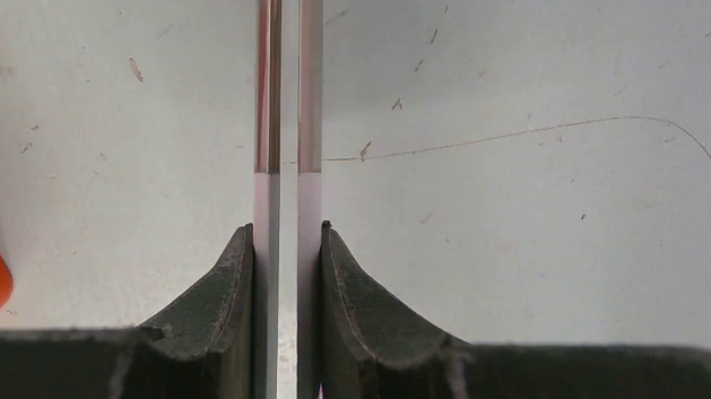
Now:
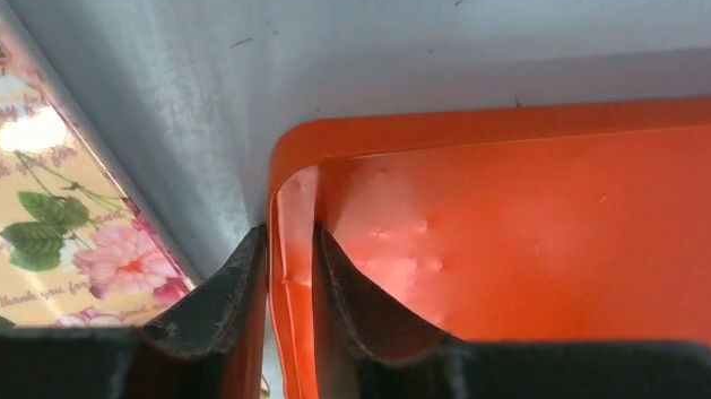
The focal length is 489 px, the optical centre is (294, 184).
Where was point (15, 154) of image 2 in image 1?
out of view
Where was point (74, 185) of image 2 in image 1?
out of view
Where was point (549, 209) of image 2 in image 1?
out of view
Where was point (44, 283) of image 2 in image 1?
out of view
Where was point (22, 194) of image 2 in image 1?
out of view
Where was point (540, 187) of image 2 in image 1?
out of view
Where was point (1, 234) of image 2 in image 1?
out of view
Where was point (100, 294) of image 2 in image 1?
out of view
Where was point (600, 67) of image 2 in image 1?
out of view
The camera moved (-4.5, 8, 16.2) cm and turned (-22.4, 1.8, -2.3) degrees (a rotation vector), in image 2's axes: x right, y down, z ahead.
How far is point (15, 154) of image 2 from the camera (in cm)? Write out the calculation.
In image 1: out of view, so can't triangulate
Depth by eye ≈ 12.6 cm
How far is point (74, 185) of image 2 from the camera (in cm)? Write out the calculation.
In image 1: out of view, so can't triangulate
Depth by eye ≈ 13.3 cm
